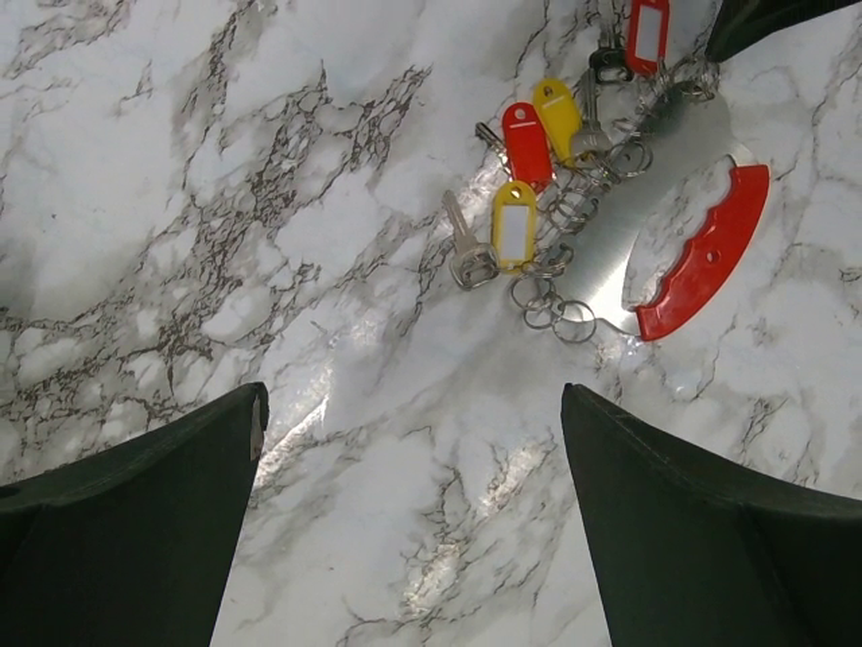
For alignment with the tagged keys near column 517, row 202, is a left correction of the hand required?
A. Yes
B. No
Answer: B
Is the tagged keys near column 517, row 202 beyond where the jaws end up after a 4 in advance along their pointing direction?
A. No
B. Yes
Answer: B
